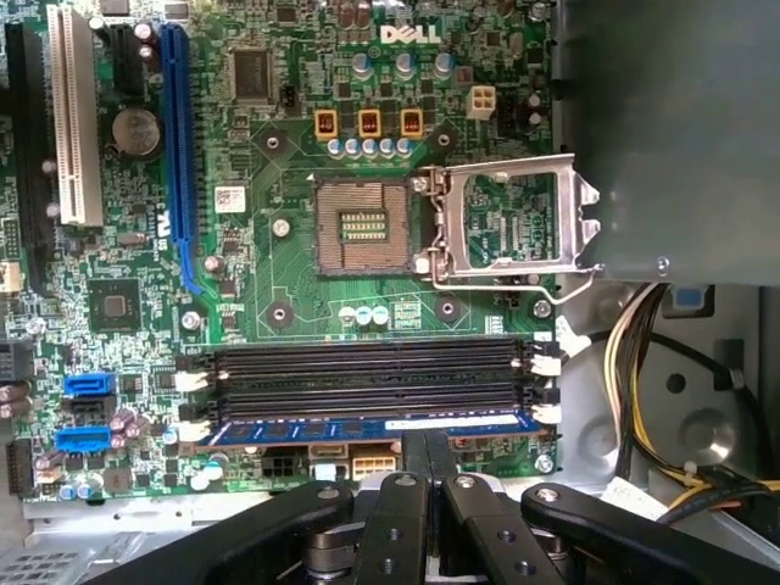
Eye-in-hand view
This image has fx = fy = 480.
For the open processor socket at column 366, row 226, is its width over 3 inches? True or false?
false
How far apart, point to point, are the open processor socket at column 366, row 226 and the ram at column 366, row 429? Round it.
3 inches
